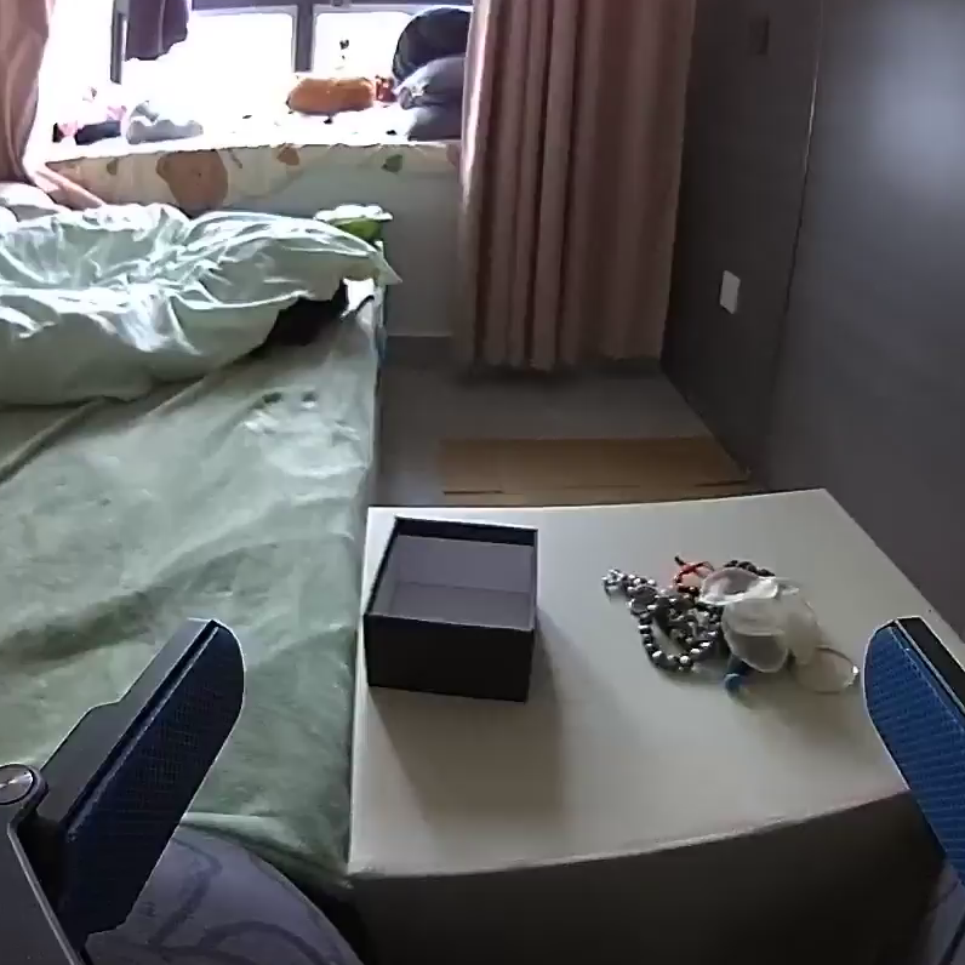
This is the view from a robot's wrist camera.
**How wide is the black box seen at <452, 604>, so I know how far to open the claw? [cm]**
Approximately 10.6 centimetres

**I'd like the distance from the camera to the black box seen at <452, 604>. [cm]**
Approximately 45.4 centimetres

